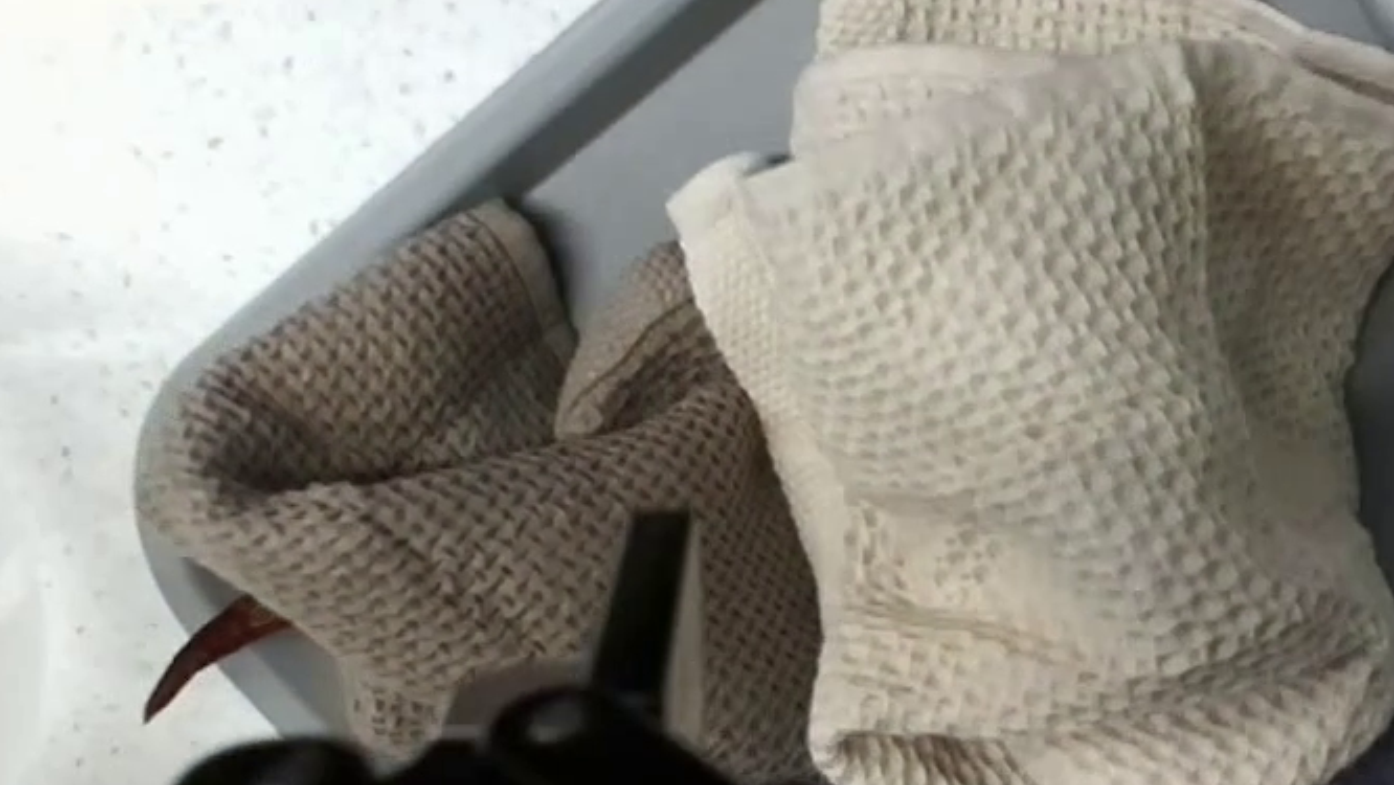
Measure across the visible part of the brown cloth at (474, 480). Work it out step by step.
Physical span ≈ 12.7 cm
Edge pixels: (141, 456), (784, 504)
Span in pixels = sqrt((784 - 141)^2 + (504 - 456)^2) = 645 px
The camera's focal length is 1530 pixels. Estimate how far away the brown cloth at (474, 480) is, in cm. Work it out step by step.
Depth = focal length * physical span / span in pixels = 1530 * 12.7 / 645 = 30.1 cm
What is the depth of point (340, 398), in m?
0.311
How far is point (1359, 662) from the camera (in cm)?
27.3
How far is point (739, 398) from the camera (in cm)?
32.8
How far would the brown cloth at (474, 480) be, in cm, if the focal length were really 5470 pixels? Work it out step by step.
Depth = focal length * physical span / span in pixels = 5470 * 12.7 / 645 = 107.7 cm
